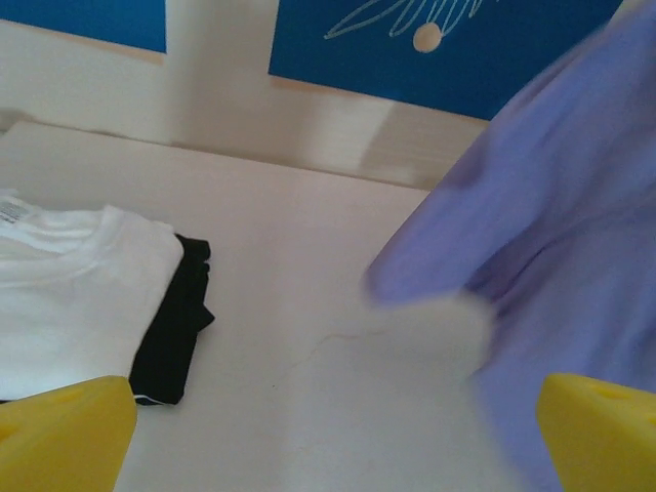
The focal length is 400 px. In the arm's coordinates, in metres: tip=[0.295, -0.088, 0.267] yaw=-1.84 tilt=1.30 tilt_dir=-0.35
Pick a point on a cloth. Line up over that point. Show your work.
Cloth: pixel (162, 359)
Going straight down, the gripper lands: below the picture
Offset right in the picture ≈ -0.080 m
Offset up in the picture ≈ 0.129 m
Picture right, in the arm's axes = (cos(yaw), sin(yaw)) = (cos(-1.84), sin(-1.84)) = (-0.266, -0.964)
Picture up, in the arm's axes = (-sin(yaw), cos(yaw)) = (0.964, -0.266)
Move = offset right * picture right + offset up * picture up = -0.080 * (-0.266, -0.964) + 0.129 * (0.964, -0.266) = (0.146, 0.043) m
Target = tip + move = (0.295, -0.088) + (0.146, 0.043) = (0.441, -0.045) m
Distance to move = sqrt(0.146^2 + 0.043^2) = 0.152 m
Lined up to begin with (within 0.02 m)? 0.152 >= 0.02, so no
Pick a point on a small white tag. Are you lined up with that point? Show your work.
Small white tag: pixel (14, 209)
Going straight down, the gripper lands: below the picture
Offset right in the picture ≈ -0.231 m
Offset up in the picture ≈ 0.226 m
Picture right, in the arm's axes = (cos(yaw), sin(yaw)) = (cos(-1.84), sin(-1.84)) = (-0.266, -0.964)
Picture up, in the arm's axes = (-sin(yaw), cos(yaw)) = (0.964, -0.266)
Move = offset right * picture right + offset up * picture up = -0.231 * (-0.266, -0.964) + 0.226 * (0.964, -0.266) = (0.279, 0.163) m
Target = tip + move = (0.295, -0.088) + (0.279, 0.163) = (0.574, 0.075) m
Distance to move = sqrt(0.279^2 + 0.163^2) = 0.323 m
Lined up (within 0.02 m)? 0.323 >= 0.02, so no
